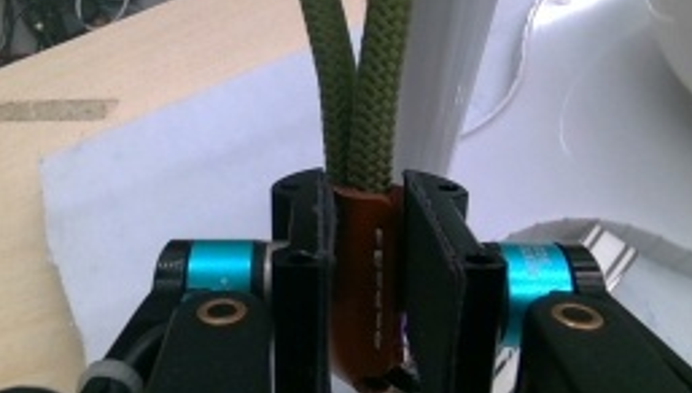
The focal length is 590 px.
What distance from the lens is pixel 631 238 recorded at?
0.212 m

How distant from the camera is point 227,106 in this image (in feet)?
0.831

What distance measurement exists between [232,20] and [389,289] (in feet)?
0.782

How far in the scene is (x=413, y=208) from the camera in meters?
0.097

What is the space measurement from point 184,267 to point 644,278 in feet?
0.604

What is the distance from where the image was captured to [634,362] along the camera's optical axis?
0.065 metres

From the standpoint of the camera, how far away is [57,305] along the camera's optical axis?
23.2 cm

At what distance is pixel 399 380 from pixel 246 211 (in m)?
0.143

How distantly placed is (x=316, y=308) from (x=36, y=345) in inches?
7.63

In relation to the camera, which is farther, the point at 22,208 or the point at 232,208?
the point at 22,208

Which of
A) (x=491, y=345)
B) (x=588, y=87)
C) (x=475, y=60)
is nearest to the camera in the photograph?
(x=491, y=345)

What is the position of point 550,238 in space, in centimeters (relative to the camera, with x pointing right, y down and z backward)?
(7.2, 1.5, -21.2)

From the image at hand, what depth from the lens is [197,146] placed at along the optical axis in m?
0.244

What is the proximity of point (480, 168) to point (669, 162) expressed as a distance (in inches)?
2.66

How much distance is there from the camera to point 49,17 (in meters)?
1.113

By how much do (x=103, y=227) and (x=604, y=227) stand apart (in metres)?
0.189

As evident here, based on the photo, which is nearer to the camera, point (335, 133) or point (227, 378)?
point (227, 378)

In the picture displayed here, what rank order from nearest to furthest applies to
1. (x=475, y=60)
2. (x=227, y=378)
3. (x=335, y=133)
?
1. (x=227, y=378)
2. (x=335, y=133)
3. (x=475, y=60)

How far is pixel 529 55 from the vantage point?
0.246m

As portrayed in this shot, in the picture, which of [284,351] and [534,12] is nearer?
[284,351]

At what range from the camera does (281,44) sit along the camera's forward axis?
0.291 meters

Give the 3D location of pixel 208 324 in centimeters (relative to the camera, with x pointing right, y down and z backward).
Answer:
(-1.6, 1.5, -6.8)

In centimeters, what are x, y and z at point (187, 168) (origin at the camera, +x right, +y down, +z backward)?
(-6.6, -1.2, -23.9)
